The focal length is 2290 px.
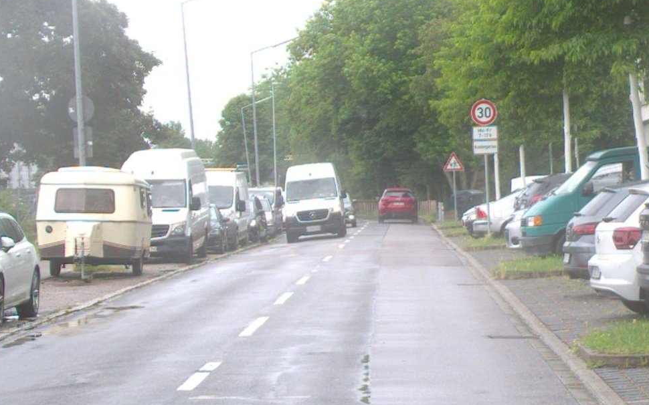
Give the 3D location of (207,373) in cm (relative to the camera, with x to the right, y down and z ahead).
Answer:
(-104, 151, 2031)

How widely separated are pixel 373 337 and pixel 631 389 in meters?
7.35

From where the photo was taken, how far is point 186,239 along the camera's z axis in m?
55.1

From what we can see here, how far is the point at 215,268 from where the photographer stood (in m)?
58.6

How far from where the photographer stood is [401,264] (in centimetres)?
5395

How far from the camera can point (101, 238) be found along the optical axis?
44473 mm

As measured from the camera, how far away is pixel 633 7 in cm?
3440

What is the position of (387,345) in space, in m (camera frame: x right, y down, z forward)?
(0.64, 1.47, 23.62)

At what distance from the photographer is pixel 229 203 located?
61601 mm

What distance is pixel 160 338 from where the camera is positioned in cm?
2669

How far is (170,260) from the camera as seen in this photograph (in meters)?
54.8

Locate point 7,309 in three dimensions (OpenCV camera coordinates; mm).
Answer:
(-3895, 1315, 28337)

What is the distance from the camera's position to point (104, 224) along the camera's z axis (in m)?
44.7

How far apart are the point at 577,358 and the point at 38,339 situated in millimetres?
9323
